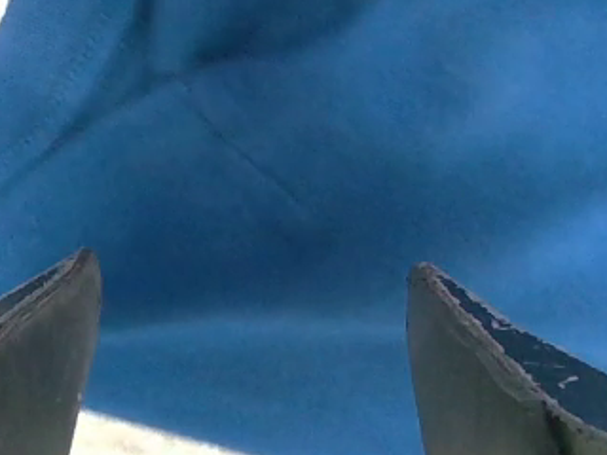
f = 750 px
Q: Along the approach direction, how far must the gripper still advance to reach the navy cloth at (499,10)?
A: 5.4 centimeters
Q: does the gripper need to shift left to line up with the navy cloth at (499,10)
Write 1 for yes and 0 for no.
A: 0
